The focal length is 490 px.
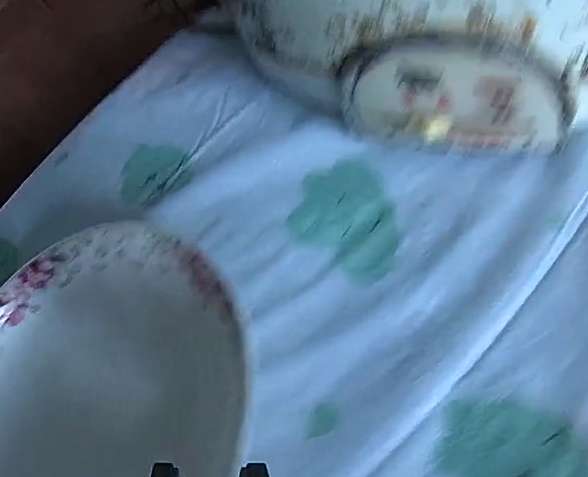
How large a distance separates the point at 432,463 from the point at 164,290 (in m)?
0.126

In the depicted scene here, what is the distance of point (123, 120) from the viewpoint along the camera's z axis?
315 mm

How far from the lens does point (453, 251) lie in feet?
0.589

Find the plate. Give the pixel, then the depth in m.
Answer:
(91, 394), 0.194 m

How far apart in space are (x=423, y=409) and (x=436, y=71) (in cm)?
11.8

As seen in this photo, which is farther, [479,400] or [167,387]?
[167,387]

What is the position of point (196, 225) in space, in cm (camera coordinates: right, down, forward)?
(-4.6, -0.6, 23.0)

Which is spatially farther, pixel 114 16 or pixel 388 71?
pixel 114 16

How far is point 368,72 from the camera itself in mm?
181

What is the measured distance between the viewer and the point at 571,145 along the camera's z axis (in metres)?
0.190

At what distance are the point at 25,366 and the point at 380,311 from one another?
178mm

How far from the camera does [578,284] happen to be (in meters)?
0.156

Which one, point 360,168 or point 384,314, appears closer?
point 384,314

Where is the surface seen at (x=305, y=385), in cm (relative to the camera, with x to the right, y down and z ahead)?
(0.5, 5.2, 16.7)

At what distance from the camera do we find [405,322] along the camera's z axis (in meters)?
0.169

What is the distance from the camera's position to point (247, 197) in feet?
0.752

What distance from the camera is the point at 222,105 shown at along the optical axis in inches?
11.08

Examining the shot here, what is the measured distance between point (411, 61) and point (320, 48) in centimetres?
4.1
